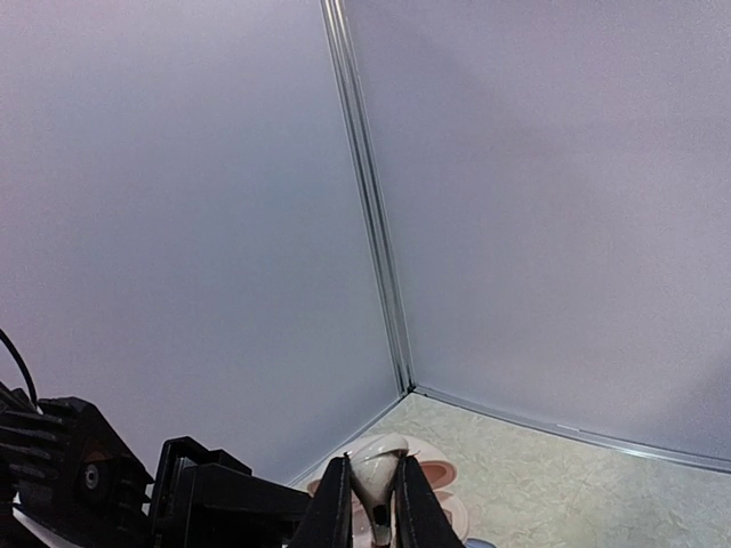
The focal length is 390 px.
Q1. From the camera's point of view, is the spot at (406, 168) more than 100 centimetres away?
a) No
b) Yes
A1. a)

